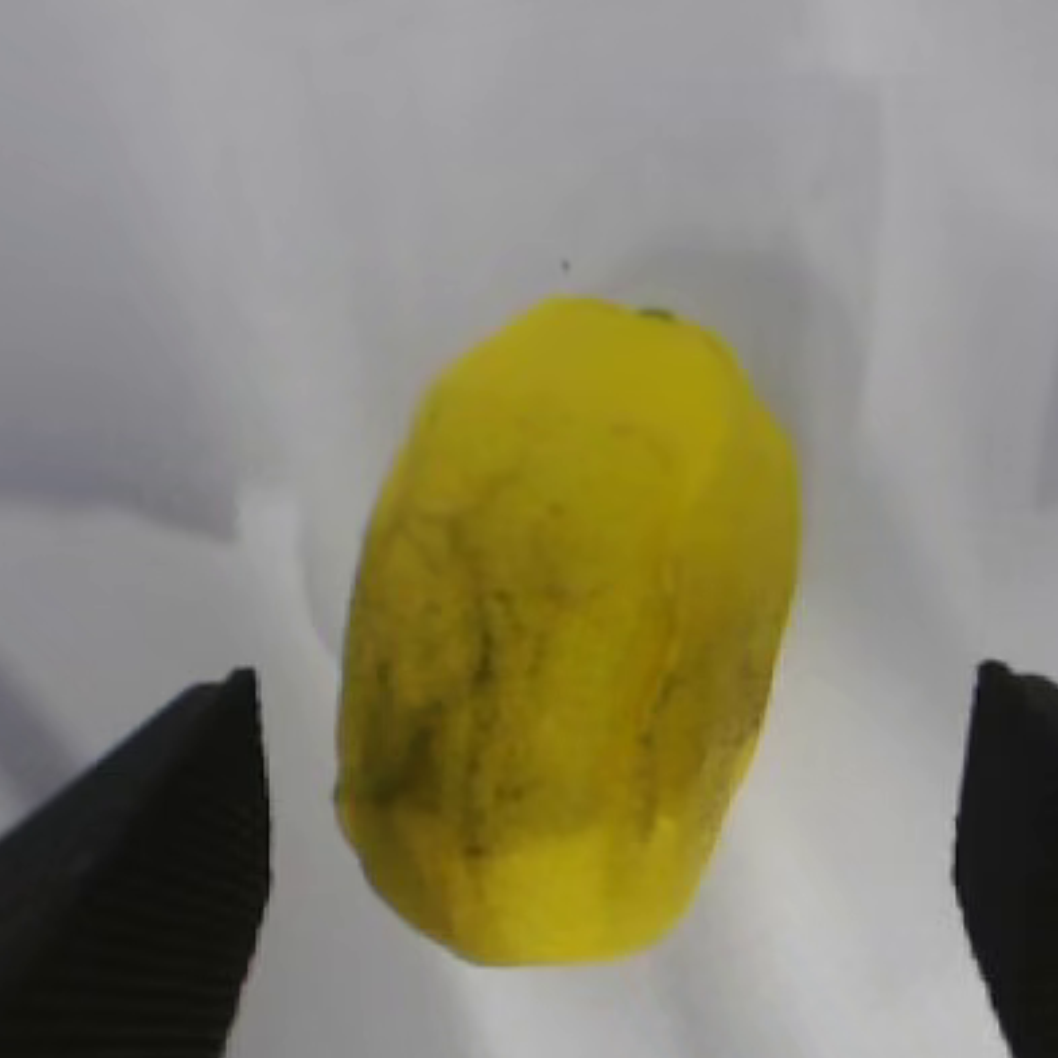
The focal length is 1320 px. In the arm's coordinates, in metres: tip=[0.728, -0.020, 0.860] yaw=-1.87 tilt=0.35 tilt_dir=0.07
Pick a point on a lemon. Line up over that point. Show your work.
Lemon: pixel (566, 631)
Spot straight below the gripper: (607, 769)
Gap right in the image ≈ -0.003 m
Gap up in the image ≈ 0.014 m
Image right, in the arm's axes = (cos(yaw), sin(yaw)) = (cos(-1.87), sin(-1.87)) = (-0.295, -0.956)
Image up, in the arm's axes = (-sin(yaw), cos(yaw)) = (0.956, -0.295)
Move = gap right * image right + gap up * image up = -0.003 * (-0.295, -0.956) + 0.014 * (0.956, -0.295) = (0.014, -0.001) m
Goal = tip + move = (0.728, -0.020) + (0.014, -0.001) = (0.742, -0.021) m
Length of the move = sqrt(0.014^2 + (-0.001)^2) = 0.014 m
Lined up already (within 0.02 m)? 0.014 < 0.02, so yes
